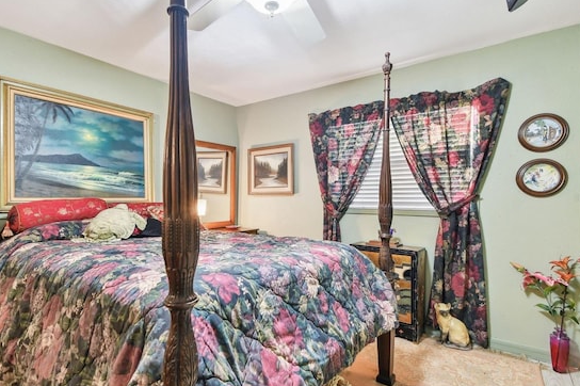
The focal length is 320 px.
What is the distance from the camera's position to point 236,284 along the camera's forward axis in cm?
124

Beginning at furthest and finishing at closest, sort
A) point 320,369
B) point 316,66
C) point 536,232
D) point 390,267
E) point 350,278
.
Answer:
point 316,66 → point 536,232 → point 390,267 → point 350,278 → point 320,369

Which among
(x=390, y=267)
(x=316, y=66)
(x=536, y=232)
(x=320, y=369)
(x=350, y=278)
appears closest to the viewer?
(x=320, y=369)

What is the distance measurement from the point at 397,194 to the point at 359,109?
3.26 ft

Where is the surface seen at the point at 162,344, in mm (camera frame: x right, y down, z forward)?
(-374, 445, 914)

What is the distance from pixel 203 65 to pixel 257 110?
1294 millimetres

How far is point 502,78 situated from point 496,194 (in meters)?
0.98

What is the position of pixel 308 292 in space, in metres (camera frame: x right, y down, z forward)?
(0.09, 0.47, 1.53)

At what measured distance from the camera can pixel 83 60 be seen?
2930mm

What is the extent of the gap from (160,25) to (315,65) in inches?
59.9

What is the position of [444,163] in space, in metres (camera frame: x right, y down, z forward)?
(1.40, -0.27, 3.03)

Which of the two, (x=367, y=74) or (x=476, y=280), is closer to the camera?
(x=476, y=280)

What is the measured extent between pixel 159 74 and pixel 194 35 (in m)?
1.00

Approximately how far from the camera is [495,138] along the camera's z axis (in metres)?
2.82

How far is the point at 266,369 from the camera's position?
113 centimetres

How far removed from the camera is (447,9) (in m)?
2.36

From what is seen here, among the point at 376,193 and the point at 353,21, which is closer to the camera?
the point at 353,21

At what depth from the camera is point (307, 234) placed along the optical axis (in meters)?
3.99

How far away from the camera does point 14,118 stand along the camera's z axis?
247cm

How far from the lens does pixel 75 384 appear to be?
1.08 m

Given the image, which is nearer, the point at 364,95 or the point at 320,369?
the point at 320,369

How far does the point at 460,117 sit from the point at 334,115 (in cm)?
126

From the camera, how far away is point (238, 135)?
463cm
